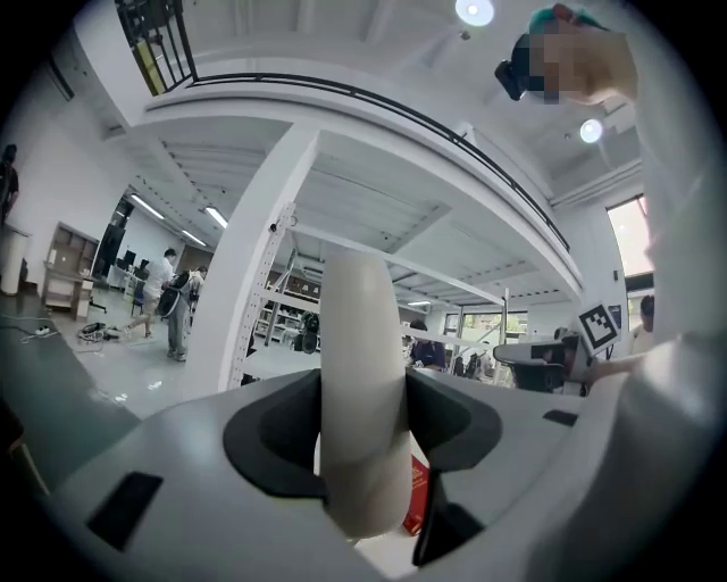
<question>Estimate the distance from the camera to the surface at [337, 205].</question>
<answer>2.28 meters.</answer>
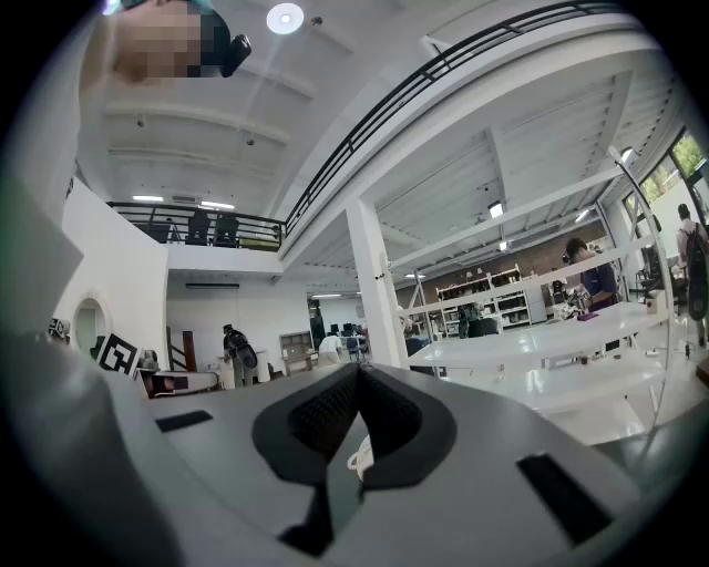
<question>Estimate the distance from the camera to the surface at [265, 287].</question>
<answer>4.25 meters.</answer>
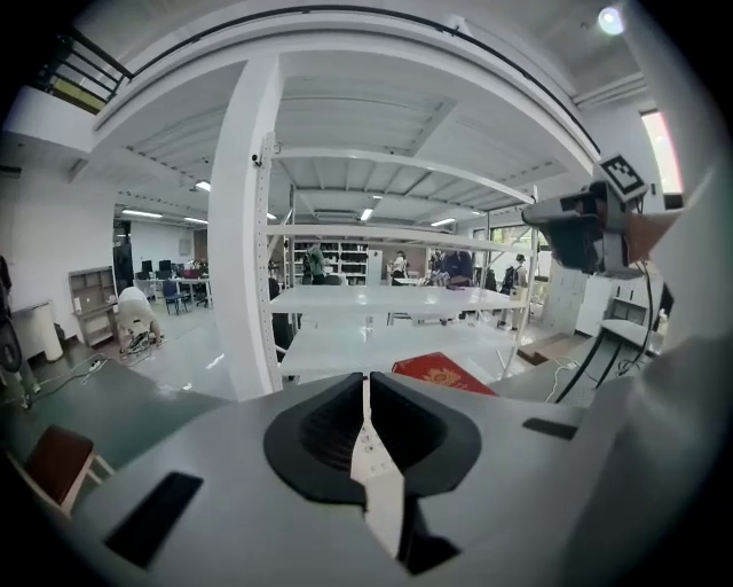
<question>Estimate the distance from the camera to the red book at [441, 373].</question>
<answer>0.42 meters.</answer>
